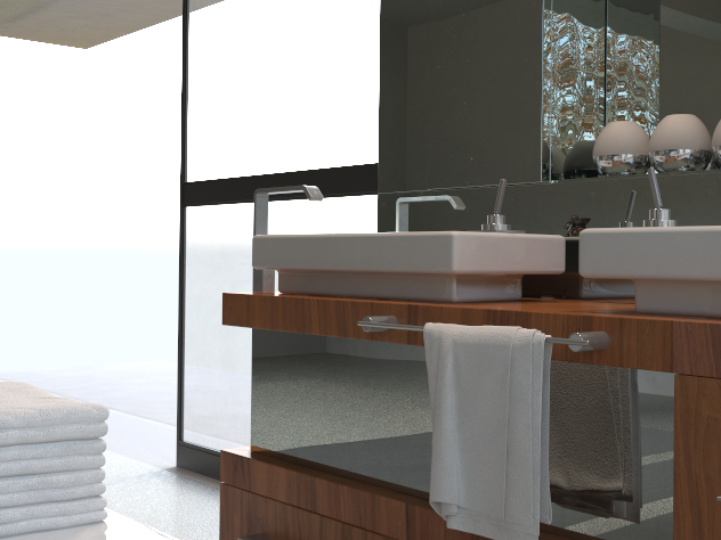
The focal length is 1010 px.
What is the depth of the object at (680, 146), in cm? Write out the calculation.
Opposite edges: (648, 143), (711, 143)
Actual span ≈ 13.8 cm
Span in pixels = 711 - 648 = 63 px
Depth = focal length * actual span / span in pixels = 1010 * 13.8 / 63 = 221.2 cm
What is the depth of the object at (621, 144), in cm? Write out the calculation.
Opposite edges: (593, 147), (648, 147)
Actual span ≈ 12.8 cm
Span in pixels = 648 - 593 = 55 px
Depth = focal length * actual span / span in pixels = 1010 * 12.8 / 55 = 235.1 cm
